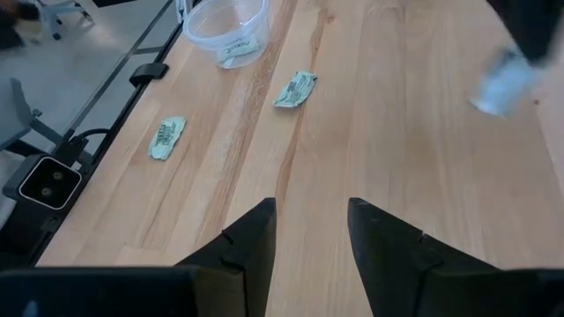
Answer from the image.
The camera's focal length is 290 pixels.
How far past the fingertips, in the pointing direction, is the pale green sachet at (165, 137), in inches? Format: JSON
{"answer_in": 8.0}

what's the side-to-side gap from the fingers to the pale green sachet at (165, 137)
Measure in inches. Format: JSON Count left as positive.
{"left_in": 5.5}

